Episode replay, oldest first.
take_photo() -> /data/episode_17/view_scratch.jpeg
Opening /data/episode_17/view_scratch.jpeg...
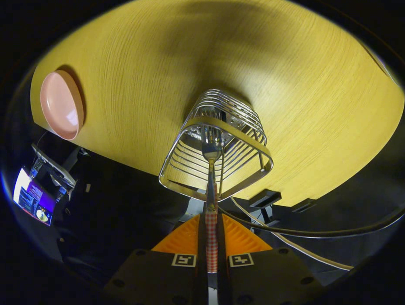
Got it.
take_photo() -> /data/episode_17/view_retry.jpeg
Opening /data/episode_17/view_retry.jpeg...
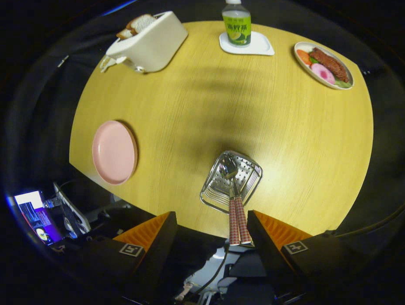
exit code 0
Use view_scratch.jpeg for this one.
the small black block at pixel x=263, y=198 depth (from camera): 29.1 centimetres
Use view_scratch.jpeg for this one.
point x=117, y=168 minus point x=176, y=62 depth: 21.6 centimetres
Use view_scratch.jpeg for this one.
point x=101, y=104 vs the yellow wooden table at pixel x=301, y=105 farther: Point x=101, y=104
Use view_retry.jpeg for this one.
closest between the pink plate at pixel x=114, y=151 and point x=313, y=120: Point x=313, y=120
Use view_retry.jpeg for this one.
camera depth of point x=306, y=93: 23.3 centimetres
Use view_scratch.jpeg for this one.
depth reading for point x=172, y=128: 21.2 centimetres
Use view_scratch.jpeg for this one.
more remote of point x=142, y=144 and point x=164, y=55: Point x=142, y=144
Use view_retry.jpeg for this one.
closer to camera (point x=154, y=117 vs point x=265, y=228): Point x=265, y=228
